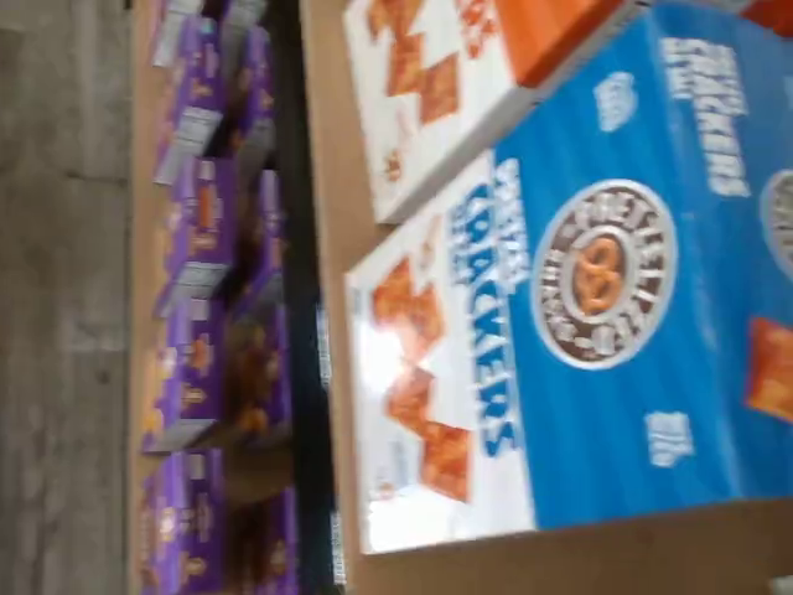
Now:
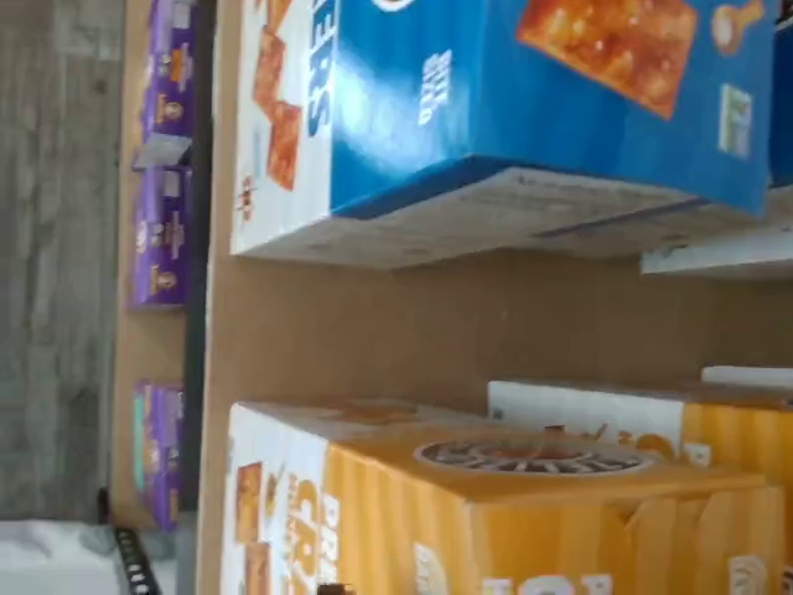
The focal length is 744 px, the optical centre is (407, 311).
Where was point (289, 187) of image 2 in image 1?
[461, 499]
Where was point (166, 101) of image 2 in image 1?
[189, 388]
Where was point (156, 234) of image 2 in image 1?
[186, 521]
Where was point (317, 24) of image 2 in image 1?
[480, 365]
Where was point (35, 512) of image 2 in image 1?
out of view
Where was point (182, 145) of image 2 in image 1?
[203, 427]
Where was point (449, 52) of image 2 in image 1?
[682, 414]
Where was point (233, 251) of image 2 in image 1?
[366, 549]
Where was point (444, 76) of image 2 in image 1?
[682, 432]
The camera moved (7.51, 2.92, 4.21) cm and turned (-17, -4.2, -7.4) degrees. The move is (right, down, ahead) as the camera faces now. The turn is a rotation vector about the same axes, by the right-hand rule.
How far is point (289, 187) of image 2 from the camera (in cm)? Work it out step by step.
Same point in image 1: (461, 499)
Lens distortion: small
Without the rotation = (461, 499) rotated by (17, 4.2, 7.4) degrees = (504, 284)
Disparity in x = 504 − 289 = 215 px
Pixels from centre = 504 − 407 = 97 px
Depth = (focal length × move right − pixels from centre × move ahead) / disparity = (744 × 7.51 − 97 × 4.21) / 215 = (5587.44 − 408.37) / 215 = 5179.07 / 215 = 24.1 cm
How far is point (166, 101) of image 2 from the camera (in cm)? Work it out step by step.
Same point in image 1: (189, 388)
Lens distortion: small
Without the rotation = (189, 388) rotated by (17, 4.2, 7.4) degrees = (250, 141)
Disparity in x = 250 − 166 = 84 px
Pixels from centre = 250 − 407 = -157 px
Depth = (focal length × move right − pixels from centre × move ahead) / disparity = (744 × 7.51 − (-157) × 4.21) / 84 = (5587.44 − (-660.97)) / 84 = 6248.41 / 84 = 74.4 cm
